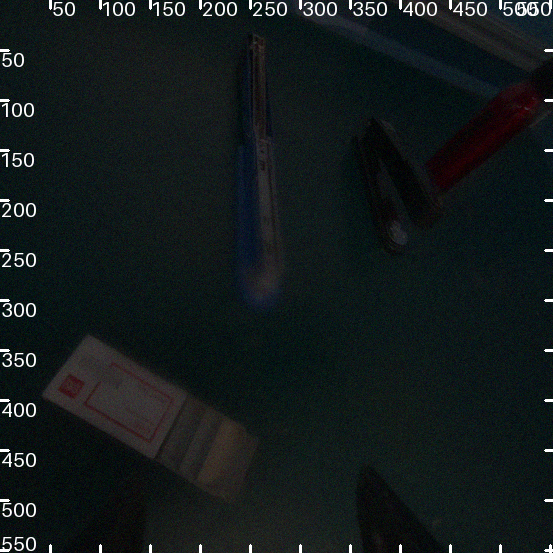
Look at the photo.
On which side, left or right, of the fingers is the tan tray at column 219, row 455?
Left.
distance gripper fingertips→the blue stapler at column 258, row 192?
19.8 cm.
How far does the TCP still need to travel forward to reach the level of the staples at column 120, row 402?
7.1 cm.
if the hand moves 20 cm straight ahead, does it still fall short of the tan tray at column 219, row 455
No.
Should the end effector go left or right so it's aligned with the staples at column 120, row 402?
Left.
